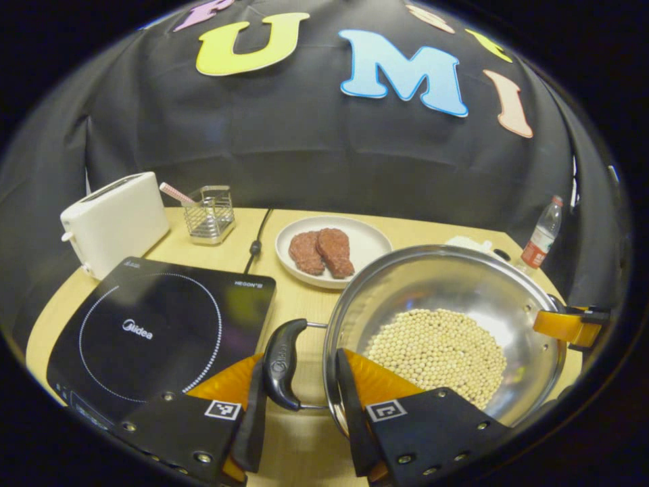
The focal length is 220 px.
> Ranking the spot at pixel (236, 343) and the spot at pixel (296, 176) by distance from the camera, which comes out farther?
My answer is the spot at pixel (296, 176).
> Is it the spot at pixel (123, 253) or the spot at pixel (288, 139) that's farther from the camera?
The spot at pixel (288, 139) sits farther back.
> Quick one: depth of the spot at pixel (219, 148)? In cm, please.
Looks like 49.7 centimeters.
